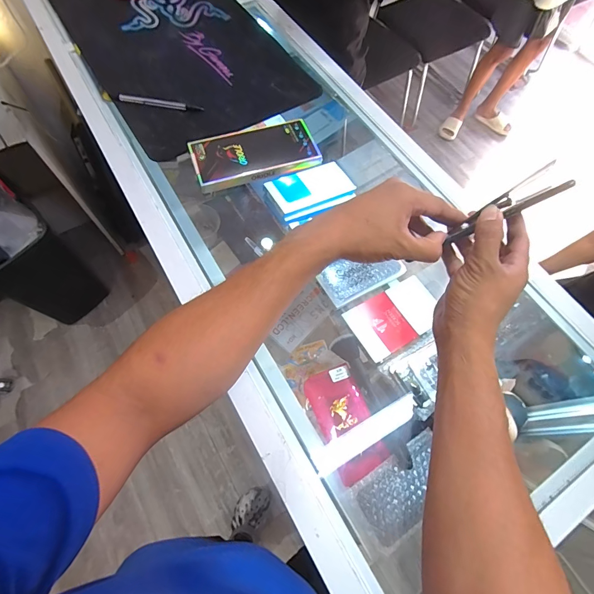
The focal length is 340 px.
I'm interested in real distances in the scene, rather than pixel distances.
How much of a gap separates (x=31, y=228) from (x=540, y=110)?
104.87 inches

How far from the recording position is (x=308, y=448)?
510 mm

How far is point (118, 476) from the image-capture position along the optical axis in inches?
10.16

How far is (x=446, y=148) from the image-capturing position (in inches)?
81.93

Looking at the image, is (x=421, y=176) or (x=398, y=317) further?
(x=398, y=317)

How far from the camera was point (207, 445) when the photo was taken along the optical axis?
4.219ft

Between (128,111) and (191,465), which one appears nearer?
(128,111)

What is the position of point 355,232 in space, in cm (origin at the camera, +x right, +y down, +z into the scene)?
(5.6, -6.2, 32.4)

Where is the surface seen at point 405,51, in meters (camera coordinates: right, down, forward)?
(0.534, -1.204, 1.654)

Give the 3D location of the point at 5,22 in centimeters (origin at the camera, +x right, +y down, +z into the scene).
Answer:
(-103.0, -97.3, 119.3)

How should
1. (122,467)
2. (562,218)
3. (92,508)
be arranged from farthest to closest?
(562,218) → (122,467) → (92,508)

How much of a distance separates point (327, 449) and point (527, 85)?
8.259ft

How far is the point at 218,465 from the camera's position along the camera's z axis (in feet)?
4.170

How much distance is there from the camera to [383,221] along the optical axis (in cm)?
32.2

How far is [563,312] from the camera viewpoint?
0.411m

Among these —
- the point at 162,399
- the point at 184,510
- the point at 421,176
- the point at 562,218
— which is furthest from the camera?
the point at 562,218

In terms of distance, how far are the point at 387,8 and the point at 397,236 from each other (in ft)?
8.309

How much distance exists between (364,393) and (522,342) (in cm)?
29.8

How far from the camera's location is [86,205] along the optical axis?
142.2 centimetres

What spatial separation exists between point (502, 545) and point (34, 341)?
177.2 cm

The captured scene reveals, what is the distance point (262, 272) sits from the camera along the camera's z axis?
1.057 ft

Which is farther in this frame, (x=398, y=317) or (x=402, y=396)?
(x=398, y=317)

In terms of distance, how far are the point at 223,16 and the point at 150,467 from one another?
1370 millimetres
